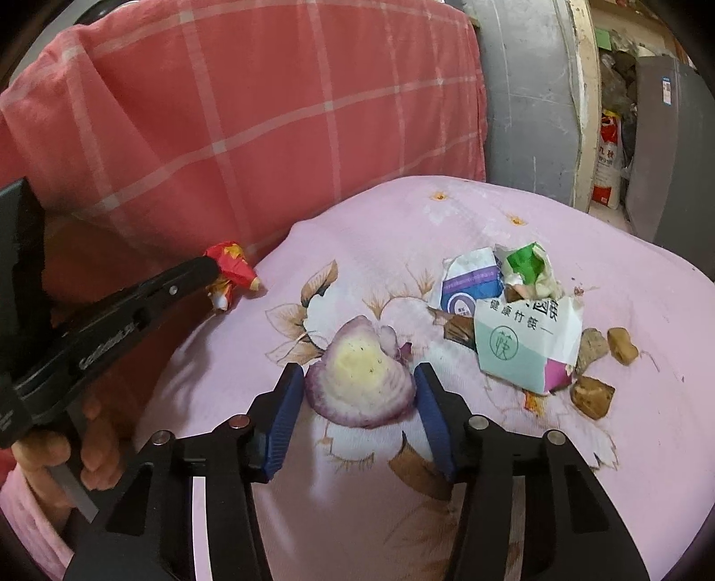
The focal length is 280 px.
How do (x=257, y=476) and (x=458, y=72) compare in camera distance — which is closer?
(x=257, y=476)

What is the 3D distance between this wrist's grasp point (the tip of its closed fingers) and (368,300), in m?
0.040

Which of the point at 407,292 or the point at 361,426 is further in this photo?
the point at 407,292

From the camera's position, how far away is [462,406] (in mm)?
83

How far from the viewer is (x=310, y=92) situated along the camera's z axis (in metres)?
0.177

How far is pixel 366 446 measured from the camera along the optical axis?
9.7 cm

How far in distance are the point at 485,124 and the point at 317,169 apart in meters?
0.416

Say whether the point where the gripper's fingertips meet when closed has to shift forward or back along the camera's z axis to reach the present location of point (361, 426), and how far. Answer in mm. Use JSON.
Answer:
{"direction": "back", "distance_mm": 26}

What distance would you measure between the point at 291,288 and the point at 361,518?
0.438ft

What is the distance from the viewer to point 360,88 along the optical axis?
20.6cm

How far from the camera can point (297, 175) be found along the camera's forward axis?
21.9 centimetres

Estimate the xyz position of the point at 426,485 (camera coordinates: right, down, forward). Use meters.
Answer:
(0.027, 0.069, 0.081)

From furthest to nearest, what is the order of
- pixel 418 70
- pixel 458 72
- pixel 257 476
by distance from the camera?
pixel 458 72 → pixel 418 70 → pixel 257 476

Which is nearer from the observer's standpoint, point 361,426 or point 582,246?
point 361,426

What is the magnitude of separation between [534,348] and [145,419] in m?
0.225

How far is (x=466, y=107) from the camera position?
1.137 feet

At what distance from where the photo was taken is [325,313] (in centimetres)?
15.0

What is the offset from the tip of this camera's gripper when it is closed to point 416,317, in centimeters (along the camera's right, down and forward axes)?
(3.0, -2.7, 0.8)

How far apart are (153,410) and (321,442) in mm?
124

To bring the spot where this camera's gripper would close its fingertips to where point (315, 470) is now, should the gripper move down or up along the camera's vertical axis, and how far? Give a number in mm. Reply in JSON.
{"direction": "down", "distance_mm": 32}

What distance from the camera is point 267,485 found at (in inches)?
3.57

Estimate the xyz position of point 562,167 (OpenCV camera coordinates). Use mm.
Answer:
(449, -281, 414)

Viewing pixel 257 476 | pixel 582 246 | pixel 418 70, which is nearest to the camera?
pixel 257 476

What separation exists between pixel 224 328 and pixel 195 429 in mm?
69

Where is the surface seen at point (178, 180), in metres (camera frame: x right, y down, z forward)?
(-0.115, -0.077, 0.141)

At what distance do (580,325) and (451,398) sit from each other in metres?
0.073

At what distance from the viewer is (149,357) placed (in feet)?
0.540
